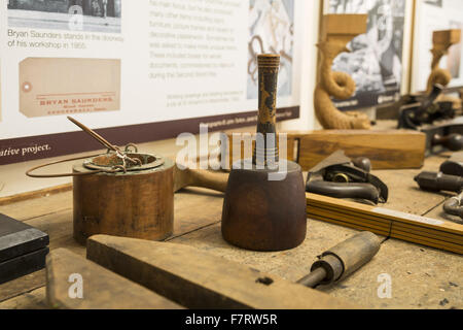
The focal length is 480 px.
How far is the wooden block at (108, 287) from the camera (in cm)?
54.0
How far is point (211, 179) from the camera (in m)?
1.17
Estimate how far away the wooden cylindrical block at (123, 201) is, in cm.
79.2
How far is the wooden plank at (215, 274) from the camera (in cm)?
57.6
